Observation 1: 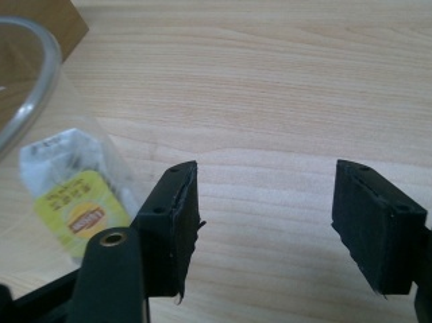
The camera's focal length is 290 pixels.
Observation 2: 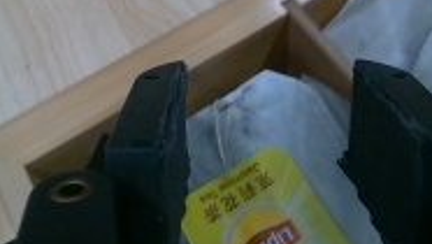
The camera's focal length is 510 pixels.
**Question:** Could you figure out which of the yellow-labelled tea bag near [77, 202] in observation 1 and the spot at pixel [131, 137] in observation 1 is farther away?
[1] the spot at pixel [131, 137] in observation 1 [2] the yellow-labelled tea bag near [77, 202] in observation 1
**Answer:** [1] the spot at pixel [131, 137] in observation 1

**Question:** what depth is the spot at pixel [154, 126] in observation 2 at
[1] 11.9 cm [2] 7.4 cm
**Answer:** [2] 7.4 cm

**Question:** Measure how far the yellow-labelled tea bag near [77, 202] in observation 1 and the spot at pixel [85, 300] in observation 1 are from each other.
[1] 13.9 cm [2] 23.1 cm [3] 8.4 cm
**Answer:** [3] 8.4 cm

